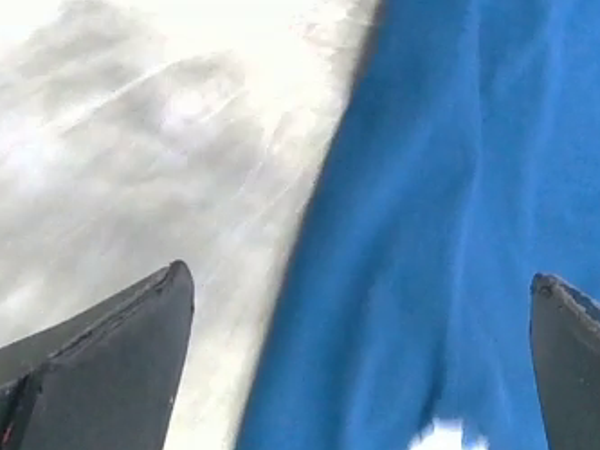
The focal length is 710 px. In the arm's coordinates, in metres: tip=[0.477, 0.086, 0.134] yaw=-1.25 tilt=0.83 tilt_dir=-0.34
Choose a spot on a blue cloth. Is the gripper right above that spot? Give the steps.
Blue cloth: pixel (572, 22)
Where the gripper would land: (187, 181)
Offset right in the picture ≈ 0.168 m
Offset up in the picture ≈ 0.054 m
Picture right, in the arm's axes = (cos(yaw), sin(yaw)) = (cos(-1.25), sin(-1.25)) = (0.315, -0.949)
Picture up, in the arm's axes = (-sin(yaw), cos(yaw)) = (0.949, 0.315)
Move = offset right · picture right + offset up · picture up = 0.168 · (0.315, -0.949) + 0.054 · (0.949, 0.315) = (0.104, -0.142) m
Goal = tip + move = (0.477, 0.086) + (0.104, -0.142) = (0.581, -0.056) m
Length of the move = √(0.104² + (-0.142)²) = 0.176 m
Lined up (within 0.02 m)? 0.176 ≥ 0.02, so no
